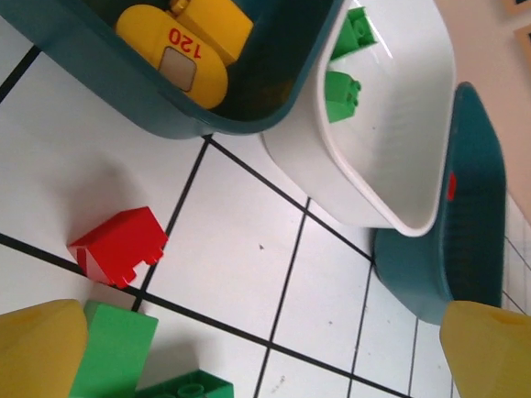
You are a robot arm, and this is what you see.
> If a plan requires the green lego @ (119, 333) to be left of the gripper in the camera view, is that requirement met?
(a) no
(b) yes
b
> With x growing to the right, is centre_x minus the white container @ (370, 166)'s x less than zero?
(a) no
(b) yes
b
